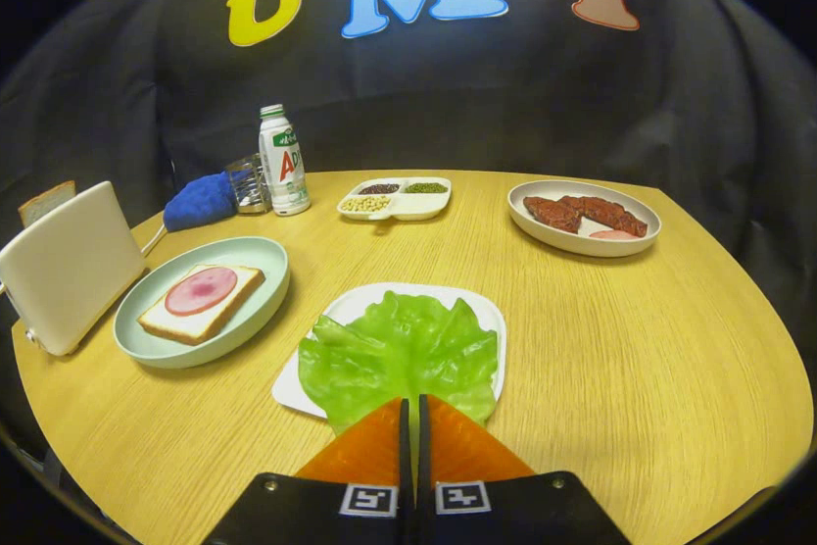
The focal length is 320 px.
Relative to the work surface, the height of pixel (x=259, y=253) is 2.6 centimeters.
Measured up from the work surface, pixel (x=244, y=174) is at 10.4 centimeters.
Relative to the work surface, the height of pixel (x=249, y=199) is 5.3 centimeters.
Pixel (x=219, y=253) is 3.1 centimeters above the work surface.
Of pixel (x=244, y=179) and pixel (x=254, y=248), pixel (x=244, y=179) is higher.
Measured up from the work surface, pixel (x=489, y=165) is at 3.8 centimeters.
